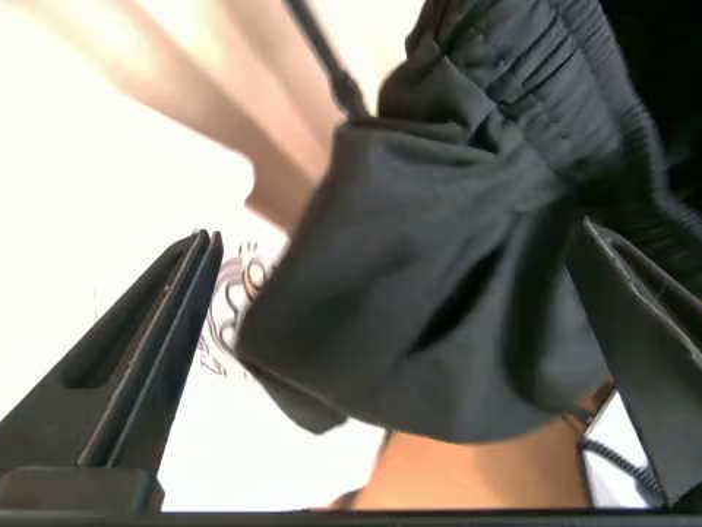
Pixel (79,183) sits 41.6 centimeters from the camera.
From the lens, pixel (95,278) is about 38.6 centimeters away.
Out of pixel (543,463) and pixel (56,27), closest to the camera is pixel (56,27).
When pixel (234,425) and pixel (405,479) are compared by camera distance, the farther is pixel (405,479).
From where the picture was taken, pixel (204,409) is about 43.9 centimeters away.
